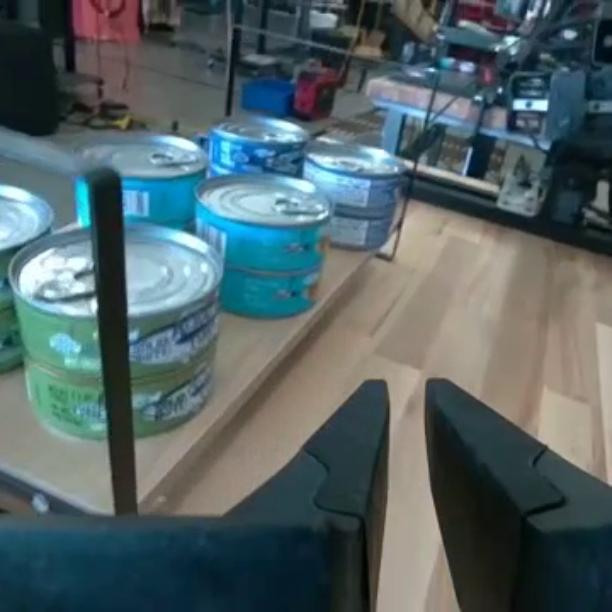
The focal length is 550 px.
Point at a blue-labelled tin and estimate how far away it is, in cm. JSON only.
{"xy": [264, 211], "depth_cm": 32.4}
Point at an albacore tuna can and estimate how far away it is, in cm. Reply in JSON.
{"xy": [158, 162], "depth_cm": 36.6}
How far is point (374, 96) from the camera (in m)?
1.732
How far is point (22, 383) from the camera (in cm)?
25.5
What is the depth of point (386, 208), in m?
0.450
